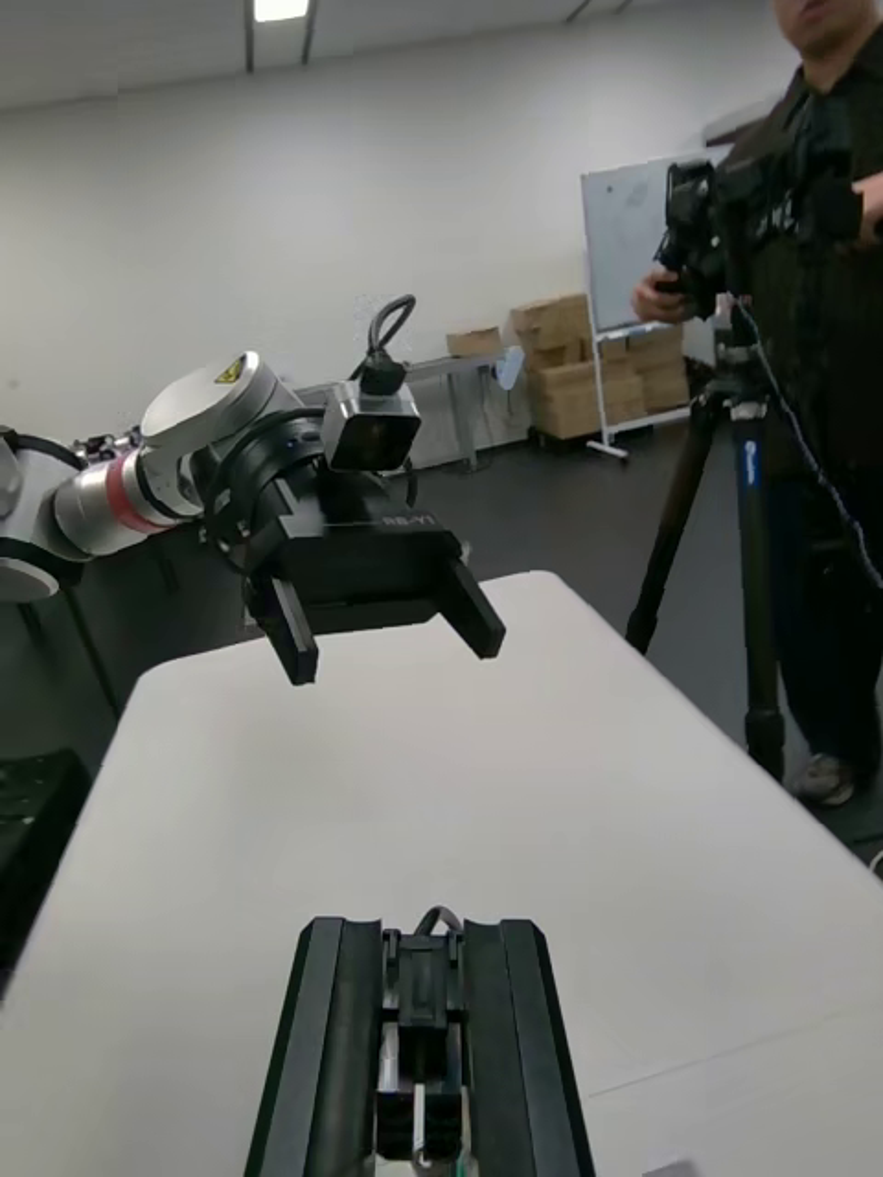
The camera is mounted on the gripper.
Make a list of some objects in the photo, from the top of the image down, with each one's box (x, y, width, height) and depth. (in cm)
1. whiteboard: [581, 149, 146, 184], 447.0 cm
2. cardboard box: [511, 294, 81, 77], 514.1 cm
3. black tripod: [627, 305, 157, 477], 102.4 cm
4. cardboard box: [447, 327, 57, 30], 512.8 cm
5. cardboard box: [627, 327, 57, 46], 506.6 cm
6. cardboard box: [600, 338, 31, 24], 502.3 cm
7. cardboard box: [602, 355, 38, 31], 505.2 cm
8. cardboard box: [633, 355, 53, 24], 511.5 cm
9. cardboard box: [644, 362, 46, 52], 515.8 cm
10. cardboard box: [528, 364, 72, 76], 508.1 cm
11. cardboard box: [603, 375, 45, 50], 511.2 cm

